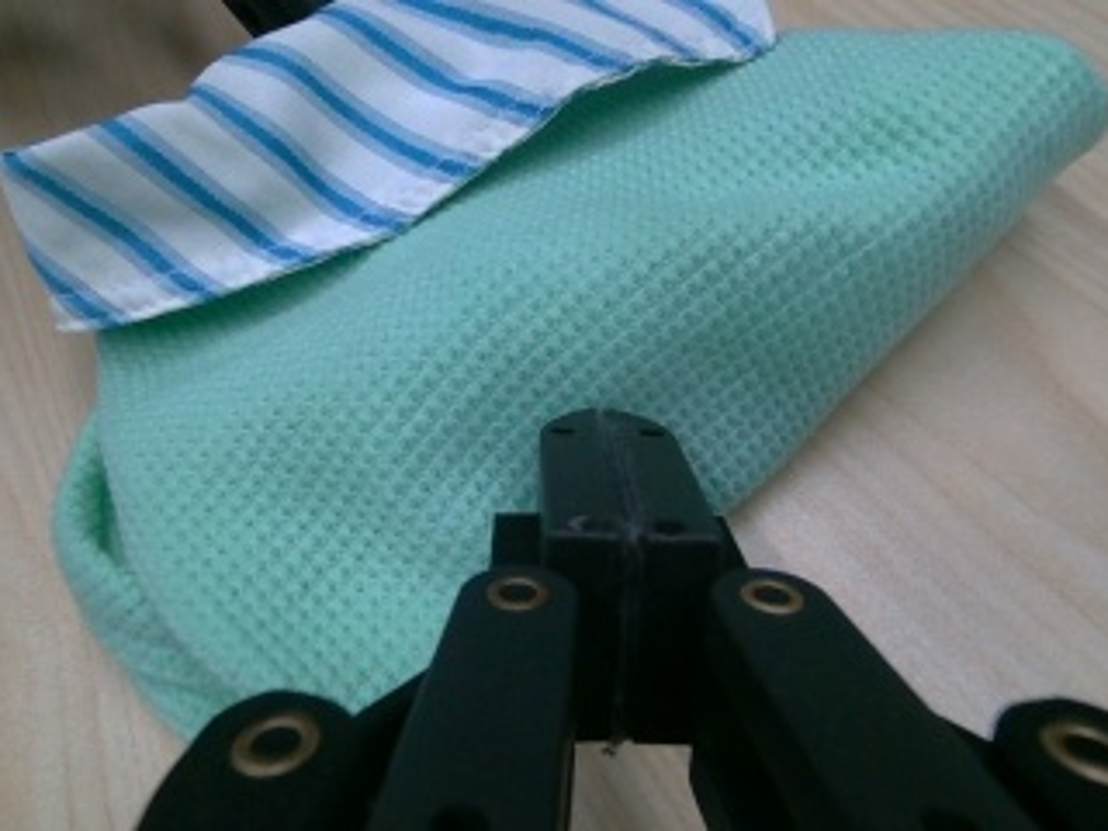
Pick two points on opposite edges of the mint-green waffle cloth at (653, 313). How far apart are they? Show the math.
Real size ~ 17.3 cm
Edges: (77, 595), (1106, 92)
Size in pixels = sqrt((1106 - 77)**2 + (595 - 92)**2) = 1145 px
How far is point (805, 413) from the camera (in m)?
0.108
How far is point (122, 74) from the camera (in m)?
0.216
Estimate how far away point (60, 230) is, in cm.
12.1
